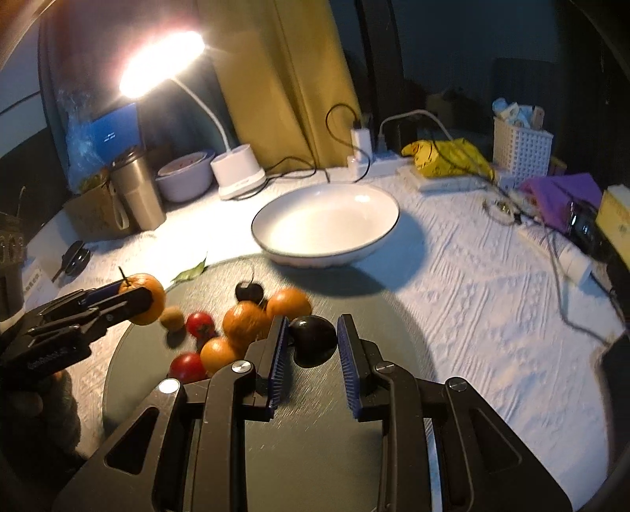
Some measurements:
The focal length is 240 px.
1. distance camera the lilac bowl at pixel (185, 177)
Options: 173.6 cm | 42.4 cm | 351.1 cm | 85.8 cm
42.4 cm
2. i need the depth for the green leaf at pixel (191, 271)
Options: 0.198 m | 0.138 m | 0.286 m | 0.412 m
0.286 m
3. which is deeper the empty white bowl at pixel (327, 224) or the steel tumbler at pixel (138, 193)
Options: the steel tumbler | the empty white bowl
the steel tumbler
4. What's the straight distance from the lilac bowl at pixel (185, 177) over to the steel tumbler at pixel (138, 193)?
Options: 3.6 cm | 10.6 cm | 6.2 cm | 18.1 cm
10.6 cm
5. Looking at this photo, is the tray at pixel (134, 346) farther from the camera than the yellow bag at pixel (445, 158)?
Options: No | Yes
No
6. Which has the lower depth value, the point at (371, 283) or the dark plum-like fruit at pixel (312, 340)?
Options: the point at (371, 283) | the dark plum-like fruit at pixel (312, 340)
the dark plum-like fruit at pixel (312, 340)
